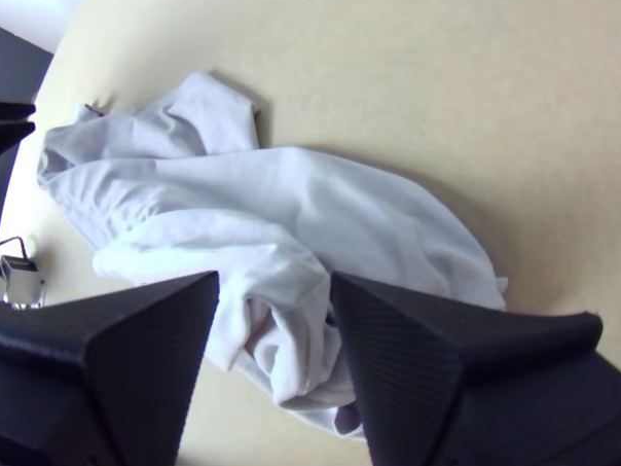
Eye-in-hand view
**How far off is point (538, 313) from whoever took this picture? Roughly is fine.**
19 centimetres.

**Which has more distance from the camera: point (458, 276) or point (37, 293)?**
Point (37, 293).

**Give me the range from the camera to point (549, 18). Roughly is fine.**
20 centimetres.

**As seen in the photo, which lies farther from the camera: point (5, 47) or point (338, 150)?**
Point (5, 47).

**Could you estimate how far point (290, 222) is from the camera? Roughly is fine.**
23 centimetres.

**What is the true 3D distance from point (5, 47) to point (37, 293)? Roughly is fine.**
145 centimetres.

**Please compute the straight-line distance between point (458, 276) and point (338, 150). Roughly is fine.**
13 centimetres.

